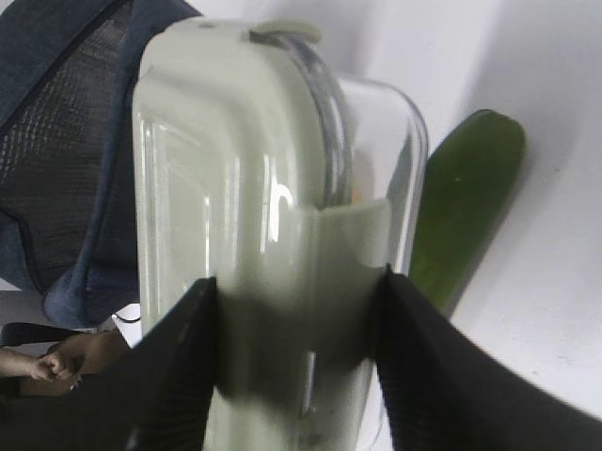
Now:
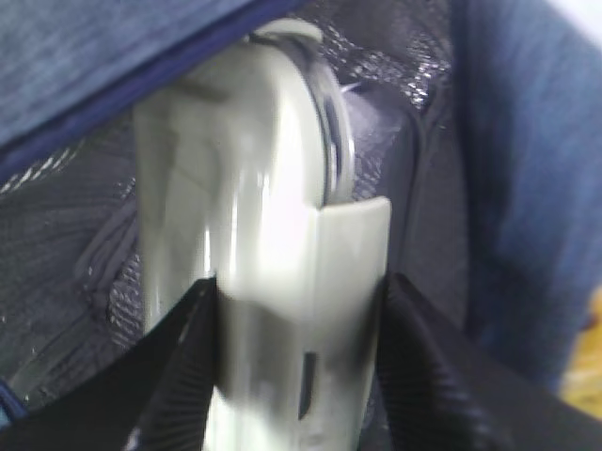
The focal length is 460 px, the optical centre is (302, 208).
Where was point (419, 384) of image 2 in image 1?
on the gripper
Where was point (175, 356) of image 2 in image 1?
on the gripper
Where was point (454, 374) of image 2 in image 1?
on the gripper
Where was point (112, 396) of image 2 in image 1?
on the gripper
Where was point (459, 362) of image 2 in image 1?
on the gripper
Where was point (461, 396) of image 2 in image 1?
on the gripper
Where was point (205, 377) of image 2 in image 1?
on the gripper
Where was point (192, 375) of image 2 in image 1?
on the gripper
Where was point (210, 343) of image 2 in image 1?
on the gripper
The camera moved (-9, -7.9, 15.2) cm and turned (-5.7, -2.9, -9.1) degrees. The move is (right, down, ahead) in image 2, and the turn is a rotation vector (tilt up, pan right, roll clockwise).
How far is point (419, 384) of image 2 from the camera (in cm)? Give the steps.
In image 1: it moves with the camera, so can't triangulate
Depth by eye ≈ 8.1 cm
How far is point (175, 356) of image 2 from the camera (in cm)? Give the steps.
In image 1: it moves with the camera, so can't triangulate
Depth by eye ≈ 8.0 cm
